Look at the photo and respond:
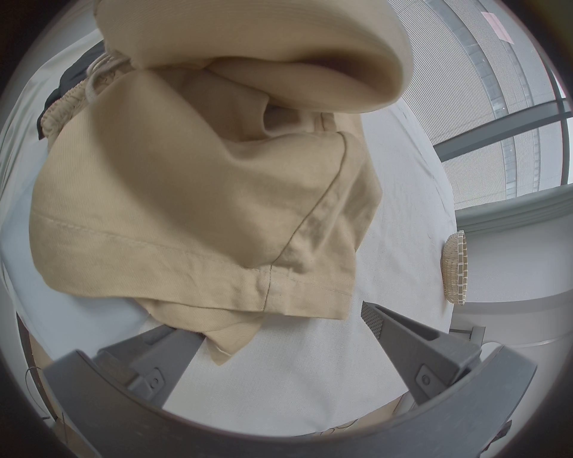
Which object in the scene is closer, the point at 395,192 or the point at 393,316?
the point at 393,316

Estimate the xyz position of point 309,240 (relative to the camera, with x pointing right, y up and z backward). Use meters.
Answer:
(0.013, -0.006, -0.084)

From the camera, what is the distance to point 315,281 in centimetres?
9.8

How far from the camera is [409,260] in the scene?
24.4cm

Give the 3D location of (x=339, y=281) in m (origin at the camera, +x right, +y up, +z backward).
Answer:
(0.040, -0.039, -0.108)

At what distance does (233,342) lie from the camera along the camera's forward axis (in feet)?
0.250

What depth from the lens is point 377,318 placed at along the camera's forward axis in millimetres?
71

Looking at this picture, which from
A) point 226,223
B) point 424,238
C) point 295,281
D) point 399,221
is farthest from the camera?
point 424,238

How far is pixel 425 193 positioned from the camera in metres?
0.353

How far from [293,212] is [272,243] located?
0.017 m

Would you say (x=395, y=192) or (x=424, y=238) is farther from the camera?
(x=424, y=238)

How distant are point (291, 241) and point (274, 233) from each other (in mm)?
12

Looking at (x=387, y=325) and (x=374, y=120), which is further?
(x=374, y=120)

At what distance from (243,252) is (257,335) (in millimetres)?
84

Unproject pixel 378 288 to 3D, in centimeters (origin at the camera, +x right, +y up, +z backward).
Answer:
(13.1, -8.4, -18.8)

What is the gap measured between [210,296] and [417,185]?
1.586 feet

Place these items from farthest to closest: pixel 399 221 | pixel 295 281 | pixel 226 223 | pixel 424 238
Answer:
pixel 424 238
pixel 399 221
pixel 295 281
pixel 226 223

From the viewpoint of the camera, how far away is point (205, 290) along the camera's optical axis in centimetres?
6.2

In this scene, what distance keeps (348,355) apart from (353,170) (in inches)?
8.07

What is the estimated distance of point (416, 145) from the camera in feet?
1.345

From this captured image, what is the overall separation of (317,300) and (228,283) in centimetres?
5.9

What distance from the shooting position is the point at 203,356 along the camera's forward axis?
0.087m

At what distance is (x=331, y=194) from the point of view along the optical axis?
7.1cm
